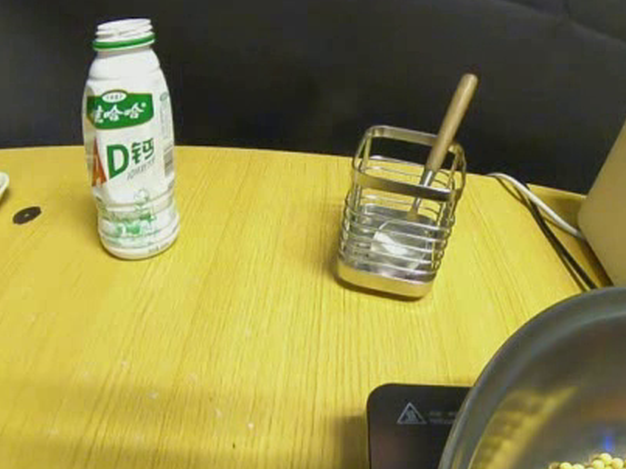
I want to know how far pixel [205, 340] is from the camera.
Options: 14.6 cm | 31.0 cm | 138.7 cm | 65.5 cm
31.0 cm

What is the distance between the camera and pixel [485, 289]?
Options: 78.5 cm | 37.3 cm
37.3 cm

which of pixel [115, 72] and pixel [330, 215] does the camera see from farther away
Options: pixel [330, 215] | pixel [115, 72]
pixel [330, 215]

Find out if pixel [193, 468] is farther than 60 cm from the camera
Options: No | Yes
No

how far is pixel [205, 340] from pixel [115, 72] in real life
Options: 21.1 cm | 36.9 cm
21.1 cm

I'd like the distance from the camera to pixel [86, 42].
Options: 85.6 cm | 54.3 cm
54.3 cm

